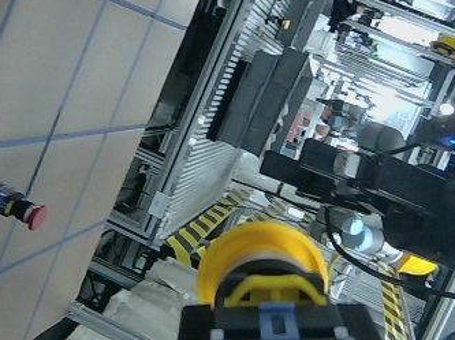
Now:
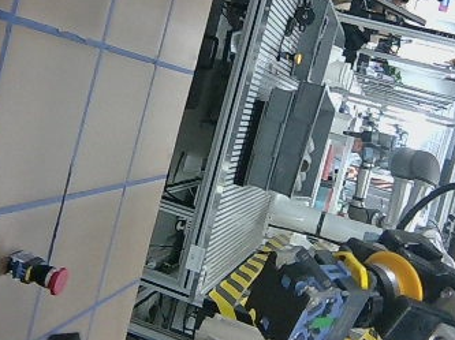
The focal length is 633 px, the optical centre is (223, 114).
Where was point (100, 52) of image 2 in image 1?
[103, 2]
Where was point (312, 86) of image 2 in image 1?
[295, 53]
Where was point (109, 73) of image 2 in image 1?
[109, 22]
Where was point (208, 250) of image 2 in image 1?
[172, 198]
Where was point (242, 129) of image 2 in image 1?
[222, 86]
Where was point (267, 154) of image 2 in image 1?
[242, 114]
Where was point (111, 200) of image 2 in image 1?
[92, 144]
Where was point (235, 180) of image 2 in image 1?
[208, 135]
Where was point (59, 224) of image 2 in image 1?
[41, 163]
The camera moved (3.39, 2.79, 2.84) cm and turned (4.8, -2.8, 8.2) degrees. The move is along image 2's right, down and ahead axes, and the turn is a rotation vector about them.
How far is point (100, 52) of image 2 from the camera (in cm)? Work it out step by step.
Same point in image 1: (103, 2)
Lens distortion: small
With the camera's turn undone = (103, 2) rotated by (-4.8, 2.8, -8.2) degrees = (125, 72)
Disparity in x = 125 - 100 = 25 px
Pixels from centre = 125 - 223 = -98 px
Depth = (focal length * move right - pixels from centre * move ahead) / disparity = (633 * 3.39 - (-98) * 2.84) / 25 = (2145.87 - (-278.32)) / 25 = 2424.19 / 25 = 97.0 cm
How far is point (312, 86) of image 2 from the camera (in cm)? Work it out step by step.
Same point in image 1: (295, 53)
Lens distortion: small
With the camera's turn undone = (295, 53) rotated by (-4.8, 2.8, -8.2) degrees = (320, 94)
Disparity in x = 320 - 312 = 8 px, too small to triangulate
Estimated depth ~ 209.5 cm
